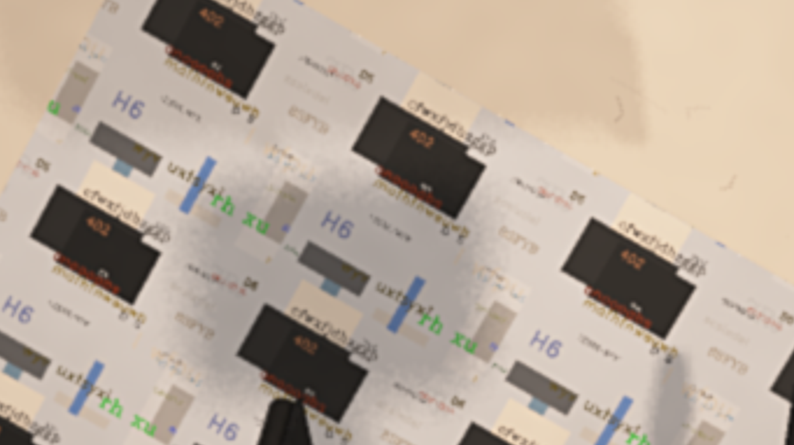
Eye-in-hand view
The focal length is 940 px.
Would you say the sheet of paper @ (424, 343) is left or right of the gripper? -> Left.
find the forward offset of the sheet of paper @ (424, 343) from the fingertips along the tool axis
(Unit: mm) -> Roughly 60 mm.
